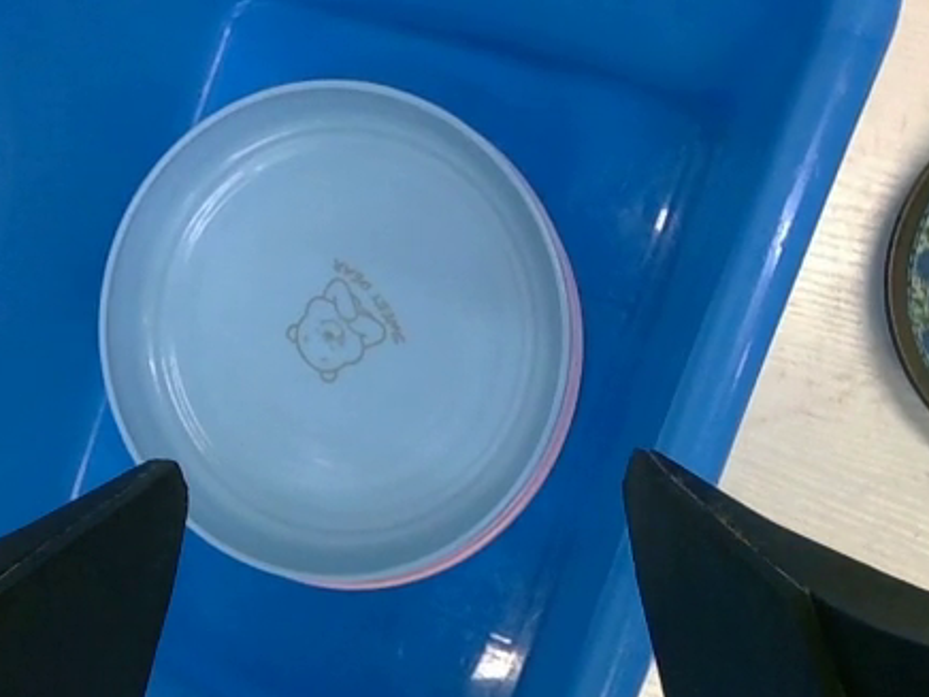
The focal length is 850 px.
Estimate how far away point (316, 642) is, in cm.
38.0
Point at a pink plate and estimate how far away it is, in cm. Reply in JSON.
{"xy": [561, 425], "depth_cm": 31.6}
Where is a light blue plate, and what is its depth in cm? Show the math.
Pixel: (333, 333)
Opposite edges: (182, 142), (503, 526)
Size in the image = √((503 - 182)² + (526 - 142)²) = 500 px
Actual size ≈ 20.2 cm
Distance from the camera = focal length × actual size / size in the image = 850 × 20.2 / 500 = 34.3 cm
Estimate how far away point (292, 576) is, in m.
0.343
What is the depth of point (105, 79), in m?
0.360
